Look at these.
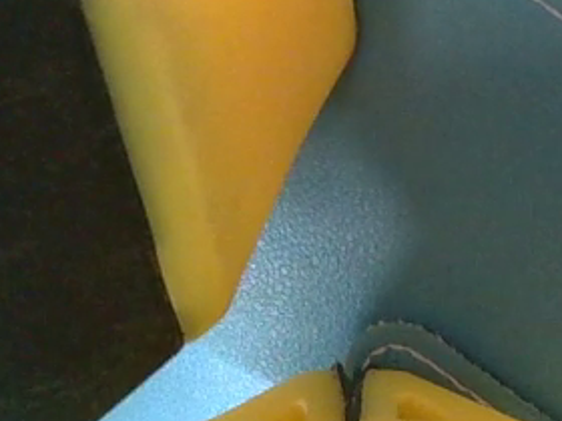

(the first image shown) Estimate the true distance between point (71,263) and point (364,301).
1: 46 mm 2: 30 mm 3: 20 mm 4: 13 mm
1
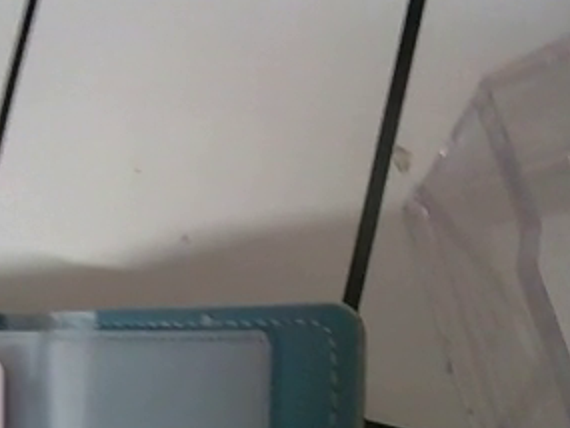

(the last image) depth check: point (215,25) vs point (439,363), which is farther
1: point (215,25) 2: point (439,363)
1
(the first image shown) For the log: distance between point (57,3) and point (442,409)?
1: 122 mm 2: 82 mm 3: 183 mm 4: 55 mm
4
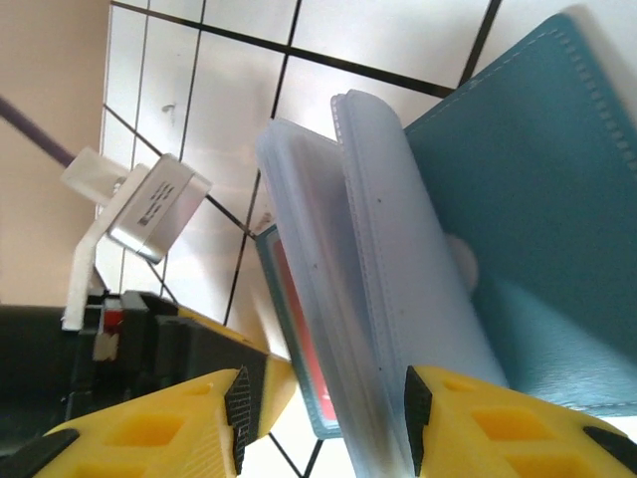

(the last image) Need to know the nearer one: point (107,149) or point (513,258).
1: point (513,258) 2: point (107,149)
1
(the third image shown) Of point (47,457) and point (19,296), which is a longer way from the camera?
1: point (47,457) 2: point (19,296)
2
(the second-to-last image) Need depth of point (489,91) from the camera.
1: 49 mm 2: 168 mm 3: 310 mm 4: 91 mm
2
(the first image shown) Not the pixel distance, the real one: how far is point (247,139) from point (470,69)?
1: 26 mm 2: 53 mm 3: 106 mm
1
